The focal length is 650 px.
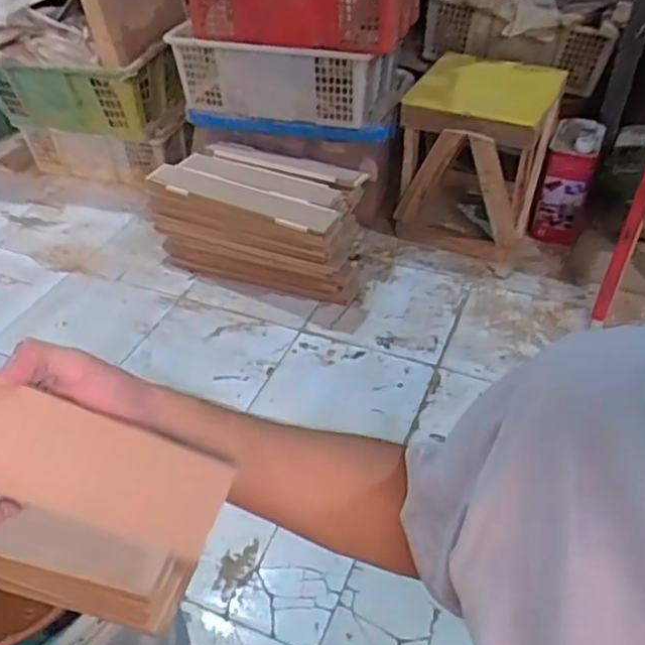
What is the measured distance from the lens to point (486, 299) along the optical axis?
4.831ft

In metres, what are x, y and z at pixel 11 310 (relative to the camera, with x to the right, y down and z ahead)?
(-0.701, -0.026, 1.477)

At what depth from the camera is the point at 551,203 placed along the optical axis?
5.079 feet

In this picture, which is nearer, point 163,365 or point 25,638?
point 25,638

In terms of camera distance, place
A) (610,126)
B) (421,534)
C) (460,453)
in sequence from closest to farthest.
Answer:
1. (460,453)
2. (421,534)
3. (610,126)

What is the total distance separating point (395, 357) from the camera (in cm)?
133.6

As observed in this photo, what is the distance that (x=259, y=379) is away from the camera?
130.8cm

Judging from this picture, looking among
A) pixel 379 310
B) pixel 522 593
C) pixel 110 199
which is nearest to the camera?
pixel 522 593

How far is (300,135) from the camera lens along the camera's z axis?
1503 millimetres

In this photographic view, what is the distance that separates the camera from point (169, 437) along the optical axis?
434 millimetres

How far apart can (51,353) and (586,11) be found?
5.100 ft

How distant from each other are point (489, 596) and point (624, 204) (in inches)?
60.50

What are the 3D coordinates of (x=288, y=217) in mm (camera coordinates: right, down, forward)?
(-68, -212, 1320)

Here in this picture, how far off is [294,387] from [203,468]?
84.0 centimetres

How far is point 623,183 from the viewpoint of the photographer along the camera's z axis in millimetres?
1607

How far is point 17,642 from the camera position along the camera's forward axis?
1.804 ft

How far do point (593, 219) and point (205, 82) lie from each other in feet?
3.224

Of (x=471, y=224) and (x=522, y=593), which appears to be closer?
(x=522, y=593)

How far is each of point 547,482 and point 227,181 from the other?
50.15 inches

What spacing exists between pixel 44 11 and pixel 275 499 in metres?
1.490

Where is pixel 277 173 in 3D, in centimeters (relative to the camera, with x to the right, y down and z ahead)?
(-10.1, -33.4, 147.2)

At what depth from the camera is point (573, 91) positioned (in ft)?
5.075

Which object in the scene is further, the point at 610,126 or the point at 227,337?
the point at 610,126
